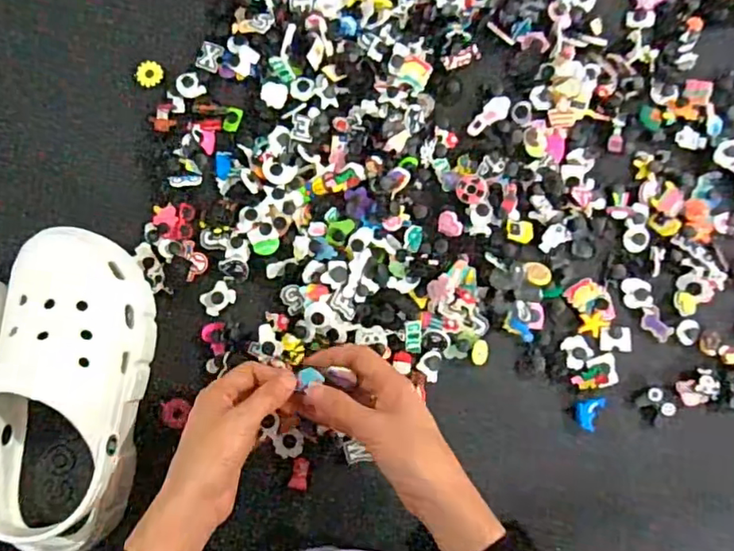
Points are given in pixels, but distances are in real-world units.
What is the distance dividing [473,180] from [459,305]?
0.11 m

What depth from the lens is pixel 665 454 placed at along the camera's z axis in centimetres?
54.1

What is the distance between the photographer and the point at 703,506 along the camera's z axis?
54.1 centimetres

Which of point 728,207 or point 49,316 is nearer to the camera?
point 49,316

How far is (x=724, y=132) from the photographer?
0.58 meters

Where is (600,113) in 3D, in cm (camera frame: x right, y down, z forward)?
(20.8, -14.8, 57.4)

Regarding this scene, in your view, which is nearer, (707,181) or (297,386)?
(297,386)

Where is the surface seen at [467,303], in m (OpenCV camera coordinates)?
(0.083, 0.024, 0.523)

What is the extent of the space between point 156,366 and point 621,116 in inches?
18.83

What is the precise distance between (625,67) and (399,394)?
1.243 ft

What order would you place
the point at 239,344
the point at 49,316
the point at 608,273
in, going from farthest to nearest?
the point at 608,273
the point at 239,344
the point at 49,316

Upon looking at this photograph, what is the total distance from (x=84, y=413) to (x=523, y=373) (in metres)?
0.37

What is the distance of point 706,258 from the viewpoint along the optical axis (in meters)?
0.56

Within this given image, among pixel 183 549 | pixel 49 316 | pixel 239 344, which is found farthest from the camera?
pixel 239 344

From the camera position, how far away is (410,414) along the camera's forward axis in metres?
0.41

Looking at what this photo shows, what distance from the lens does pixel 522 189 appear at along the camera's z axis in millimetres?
551

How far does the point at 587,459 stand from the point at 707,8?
1.410 ft

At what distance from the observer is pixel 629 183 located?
57.0 centimetres

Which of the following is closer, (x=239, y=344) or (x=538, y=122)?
(x=239, y=344)

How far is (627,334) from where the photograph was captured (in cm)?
55.1

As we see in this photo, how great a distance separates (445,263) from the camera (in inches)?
20.59

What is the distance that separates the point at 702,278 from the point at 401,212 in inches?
10.58

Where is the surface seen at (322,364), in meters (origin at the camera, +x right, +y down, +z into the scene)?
(-0.037, 0.068, 0.445)
